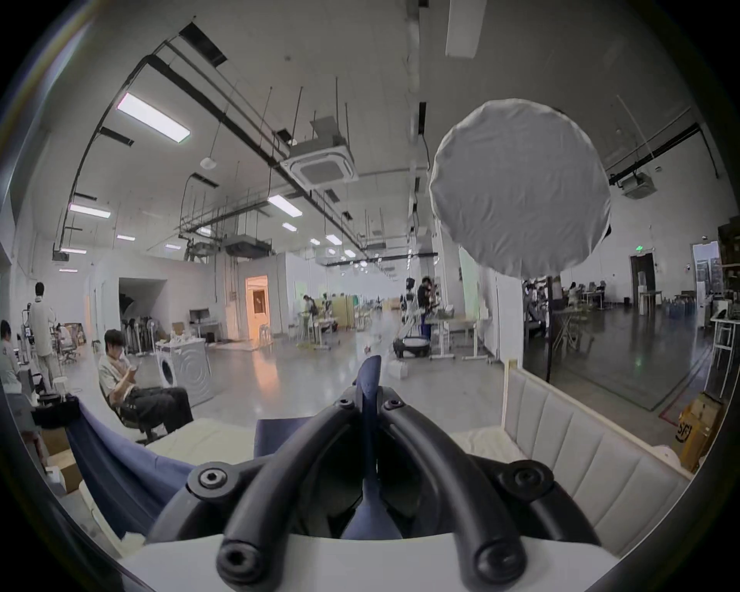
If I'm looking through this camera, how far away is the point at column 218, row 258? I need it in centimeters. Reply in plain English. Along the camera's viewing axis, the point at column 218, row 258 is 680 cm out.
If I'm looking through this camera, how far away is the point at column 344, row 245? I need it in centimeters. Reply in plain English. Along the camera's viewing axis, the point at column 344, row 245 is 766 cm out.
If I'm looking through this camera, how far away is the point at column 408, row 263? I need it in centimeters. Reply in plain English. Along the camera's viewing axis, the point at column 408, row 263 is 714 cm out.
If I'm looking through this camera, how far away is the point at column 420, row 361? I need it in centimeters. Reply in plain English. Along the camera's viewing axis, the point at column 420, row 361 is 381 cm out.
